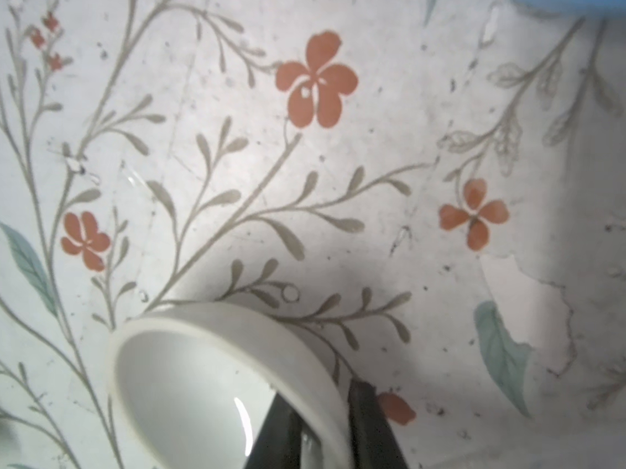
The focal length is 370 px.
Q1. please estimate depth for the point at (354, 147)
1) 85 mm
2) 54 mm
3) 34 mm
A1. 1

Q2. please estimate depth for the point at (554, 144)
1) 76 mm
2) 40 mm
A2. 1

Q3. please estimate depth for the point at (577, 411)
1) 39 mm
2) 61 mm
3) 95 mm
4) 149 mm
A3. 3

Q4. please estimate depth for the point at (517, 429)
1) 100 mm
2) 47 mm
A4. 1

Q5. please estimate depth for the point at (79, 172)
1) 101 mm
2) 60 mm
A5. 1

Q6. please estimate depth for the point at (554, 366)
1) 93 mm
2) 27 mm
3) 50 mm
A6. 1

